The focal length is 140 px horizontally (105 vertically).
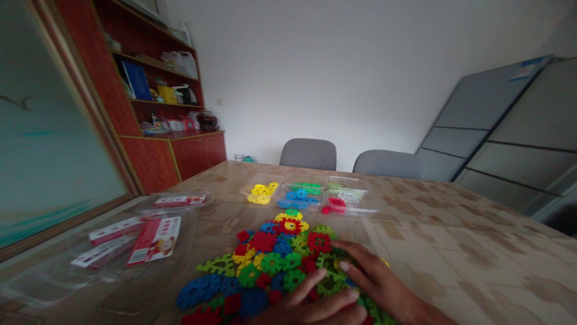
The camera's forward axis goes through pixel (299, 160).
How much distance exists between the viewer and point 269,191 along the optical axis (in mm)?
499

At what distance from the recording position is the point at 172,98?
1292 millimetres

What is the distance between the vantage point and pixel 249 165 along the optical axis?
2.480ft

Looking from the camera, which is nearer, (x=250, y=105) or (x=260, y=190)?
(x=260, y=190)

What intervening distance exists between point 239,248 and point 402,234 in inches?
16.34

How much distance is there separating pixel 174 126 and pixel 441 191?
7.117 feet

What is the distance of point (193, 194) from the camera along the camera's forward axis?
0.459 m

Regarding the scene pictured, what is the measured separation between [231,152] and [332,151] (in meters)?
1.497

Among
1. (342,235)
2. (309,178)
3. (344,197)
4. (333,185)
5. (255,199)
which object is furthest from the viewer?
(309,178)

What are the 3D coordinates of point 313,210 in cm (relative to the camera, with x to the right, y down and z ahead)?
(4.5, 20.9, 44.3)

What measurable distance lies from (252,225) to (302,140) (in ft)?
2.591

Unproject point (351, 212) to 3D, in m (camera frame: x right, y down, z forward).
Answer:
(0.164, 0.219, 0.451)

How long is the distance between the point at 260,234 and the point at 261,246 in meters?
0.036

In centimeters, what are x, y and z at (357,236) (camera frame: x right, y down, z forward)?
(15.0, 25.8, 36.4)

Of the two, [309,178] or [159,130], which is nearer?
[309,178]

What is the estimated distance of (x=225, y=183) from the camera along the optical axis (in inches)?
21.91

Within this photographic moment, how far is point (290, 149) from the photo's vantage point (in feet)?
3.400

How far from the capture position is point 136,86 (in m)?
1.008

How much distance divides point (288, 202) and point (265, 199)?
0.079 meters

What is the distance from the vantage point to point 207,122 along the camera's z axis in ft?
5.391

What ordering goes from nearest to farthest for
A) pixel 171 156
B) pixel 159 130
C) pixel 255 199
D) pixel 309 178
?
pixel 255 199
pixel 309 178
pixel 171 156
pixel 159 130

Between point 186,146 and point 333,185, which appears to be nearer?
point 333,185

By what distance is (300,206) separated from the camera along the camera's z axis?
17.89 inches
